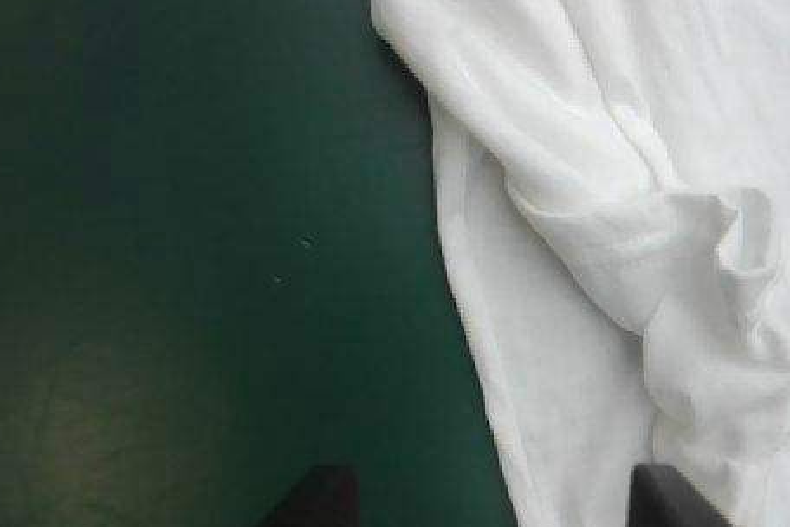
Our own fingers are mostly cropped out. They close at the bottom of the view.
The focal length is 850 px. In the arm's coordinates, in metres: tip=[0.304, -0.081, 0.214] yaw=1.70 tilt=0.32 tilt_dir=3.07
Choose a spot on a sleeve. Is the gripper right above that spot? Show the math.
Sleeve: at (505, 18)
Going straight down, the gripper lands at: (466, 386)
Gap right in the picture ≈ 0.014 m
Gap up in the picture ≈ 0.107 m
Picture right, in the arm's axes = (cos(yaw), sin(yaw)) = (cos(1.70), sin(1.70)) = (-0.129, 0.992)
Picture up, in the arm's axes = (-sin(yaw), cos(yaw)) = (-0.992, -0.129)
Move = gap right × picture right + gap up × picture up = 0.014 × (-0.129, 0.992) + 0.107 × (-0.992, -0.129) = (-0.108, 0.000) m
Target = tip + move = (0.304, -0.081) + (-0.108, 0.000) = (0.196, -0.081) m
Distance to move = √((-0.108)² + 0.000²) = 0.108 m
Lined up (within 0.02 m)? 0.108 ≥ 0.02, so no
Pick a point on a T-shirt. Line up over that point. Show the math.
T-shirt: at (744, 160)
Going straight down, the gripper lands at: (466, 386)
Gap right in the picture ≈ 0.084 m
Gap up in the picture ≈ 0.065 m
Picture right, in the arm's axes = (cos(yaw), sin(yaw)) = (cos(1.70), sin(1.70)) = (-0.129, 0.992)
Picture up, in the arm's axes = (-sin(yaw), cos(yaw)) = (-0.992, -0.129)
Move = gap right × picture right + gap up × picture up = 0.084 × (-0.129, 0.992) + 0.065 × (-0.992, -0.129) = (-0.075, 0.075) m
Target = tip + move = (0.304, -0.081) + (-0.075, 0.075) = (0.229, -0.006) m
Distance to move = √((-0.075)² + 0.075²) = 0.106 m
Lined up before moving (within 0.02 m)? 0.106 ≥ 0.02, so no
